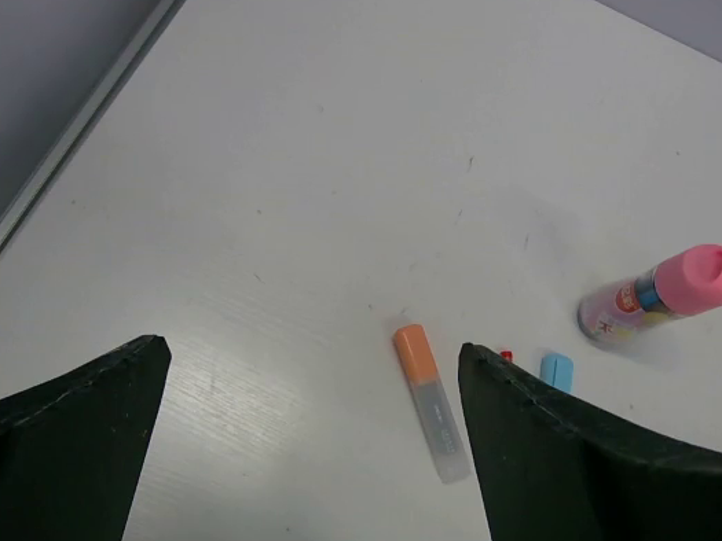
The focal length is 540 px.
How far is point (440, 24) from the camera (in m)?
0.525
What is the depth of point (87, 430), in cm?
10.4
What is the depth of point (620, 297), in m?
0.404
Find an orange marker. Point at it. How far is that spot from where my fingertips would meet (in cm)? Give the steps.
Where the fingertips would meet: at (309, 352), depth ~ 14.9 cm
Orange marker: at (431, 403), depth ~ 40.6 cm
Ahead = object depth - fingertip depth = 40.6 - 14.9 = 25.7 cm
Right of the fingertips ~ 8.1 cm
Down from the fingertips ~ 6.7 cm
Distance = sqrt(ahead**2 + right**2 + down**2) = sqrt(25.7**2 + 8.1**2 + 6.7**2) = 27.8 cm
